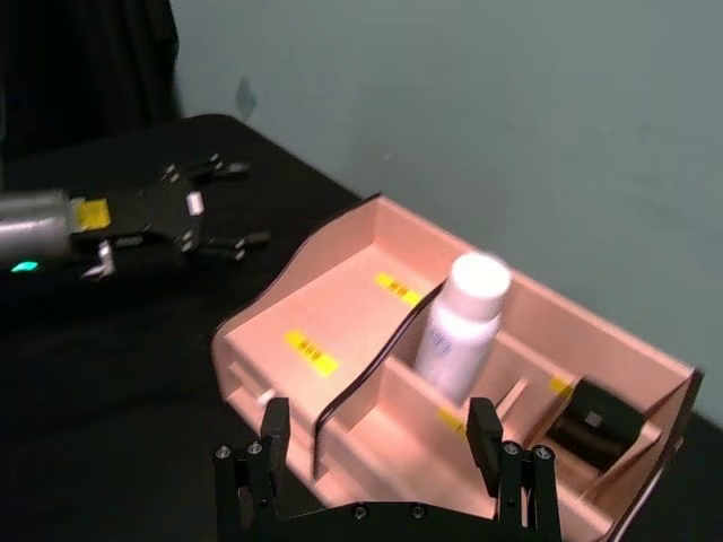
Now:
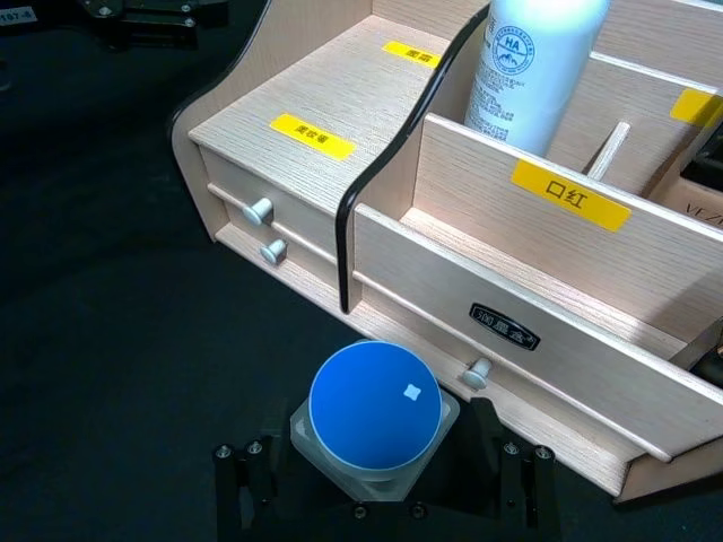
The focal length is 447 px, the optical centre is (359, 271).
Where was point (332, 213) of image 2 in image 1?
[312, 419]
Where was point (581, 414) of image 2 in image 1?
out of view
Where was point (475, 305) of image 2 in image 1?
hidden
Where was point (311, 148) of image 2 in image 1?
[307, 362]
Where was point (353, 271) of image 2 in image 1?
[321, 458]
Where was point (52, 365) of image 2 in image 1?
[86, 490]
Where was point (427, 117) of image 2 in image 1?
[386, 361]
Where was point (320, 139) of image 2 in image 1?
[315, 355]
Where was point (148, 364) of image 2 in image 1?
[159, 501]
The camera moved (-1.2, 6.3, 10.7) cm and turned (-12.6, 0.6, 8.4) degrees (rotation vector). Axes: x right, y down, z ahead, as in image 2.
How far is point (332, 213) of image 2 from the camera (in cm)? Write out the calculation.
Same point in image 1: (312, 419)
Lens distortion: small
Without the rotation = (312, 419) rotated by (12.6, -0.6, -8.4) degrees = (324, 321)
Parallax in y = 321 − 213 = 108 px
Pixels from centre = 321 − 271 = 50 px
Depth = (focal length × move down − pixels from centre × move ahead) ÷ parallax = (447 × 6.3 − 50 × 10.7) ÷ 108 = (2816.1 − 535) ÷ 108 = 2281.1 ÷ 108 = 21.1 cm
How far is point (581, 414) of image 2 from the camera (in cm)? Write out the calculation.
Same point in image 1: out of view, so can't triangulate
Estimated depth ≈ 20.1 cm
